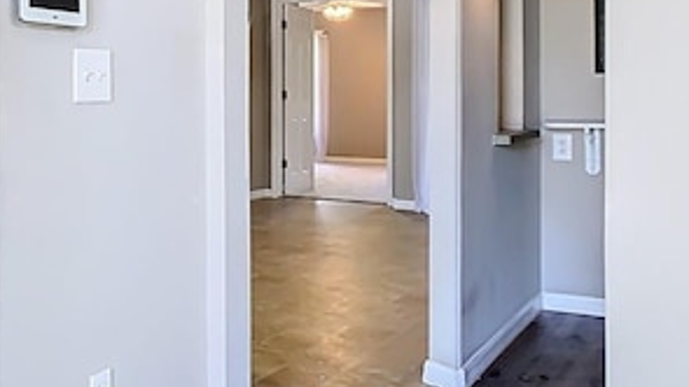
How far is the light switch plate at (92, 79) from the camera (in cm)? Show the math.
Opposite edges: (92, 48), (92, 104)
Real size: about 13.5 cm
Size in pixels = 104 - 48 = 56 px
Focal length: about 820 px
Depth = focal length * real size / size in pixels = 820 * 13.5 / 56 = 197.7 cm
